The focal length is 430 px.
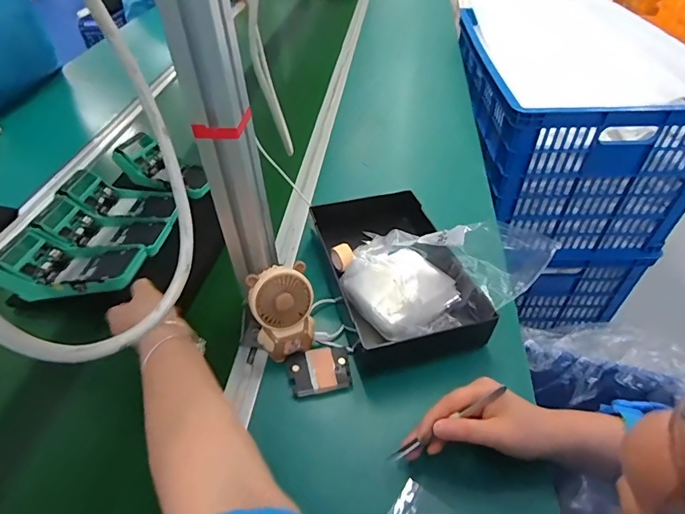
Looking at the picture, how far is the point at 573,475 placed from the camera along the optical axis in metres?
0.41

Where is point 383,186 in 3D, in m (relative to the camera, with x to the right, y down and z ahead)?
(0.125, -0.213, 1.303)

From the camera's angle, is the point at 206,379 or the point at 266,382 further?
the point at 266,382

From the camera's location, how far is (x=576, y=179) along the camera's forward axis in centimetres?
91.1

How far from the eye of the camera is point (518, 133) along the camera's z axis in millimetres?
845

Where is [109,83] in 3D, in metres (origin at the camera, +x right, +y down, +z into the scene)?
(-0.647, -0.481, 1.193)

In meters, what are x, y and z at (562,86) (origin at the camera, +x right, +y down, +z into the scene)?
(0.594, -0.461, 1.160)

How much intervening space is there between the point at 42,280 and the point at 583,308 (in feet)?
4.05

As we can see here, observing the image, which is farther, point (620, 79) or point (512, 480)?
point (620, 79)

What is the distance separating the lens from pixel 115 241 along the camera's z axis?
616 millimetres

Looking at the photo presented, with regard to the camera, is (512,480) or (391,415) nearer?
(512,480)

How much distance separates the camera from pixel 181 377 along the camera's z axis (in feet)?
1.18

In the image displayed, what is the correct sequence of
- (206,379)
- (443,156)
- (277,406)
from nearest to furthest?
(206,379) → (277,406) → (443,156)

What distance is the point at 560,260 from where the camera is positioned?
3.524ft

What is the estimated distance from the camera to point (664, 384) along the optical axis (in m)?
0.60

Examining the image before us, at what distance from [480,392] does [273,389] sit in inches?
8.53

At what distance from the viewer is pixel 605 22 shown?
3.640 ft

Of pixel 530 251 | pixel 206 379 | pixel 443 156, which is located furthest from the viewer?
pixel 443 156

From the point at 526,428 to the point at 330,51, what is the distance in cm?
186.4

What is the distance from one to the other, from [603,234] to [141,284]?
3.243 ft

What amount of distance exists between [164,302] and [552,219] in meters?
0.97

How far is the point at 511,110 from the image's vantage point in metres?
0.81

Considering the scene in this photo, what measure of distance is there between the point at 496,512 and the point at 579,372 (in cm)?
32.8
